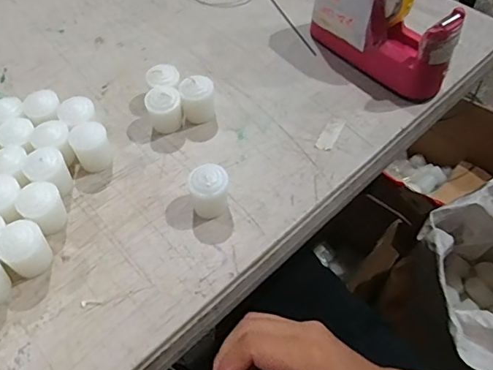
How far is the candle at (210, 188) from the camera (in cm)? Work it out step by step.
Opposite edges: (208, 163), (208, 220)
Real span ~ 5.4 cm
Span in pixels = 220 - 163 = 57 px
Focal length ~ 460 px
Depth = focal length * real span / span in pixels = 460 * 5.4 / 57 = 43.6 cm
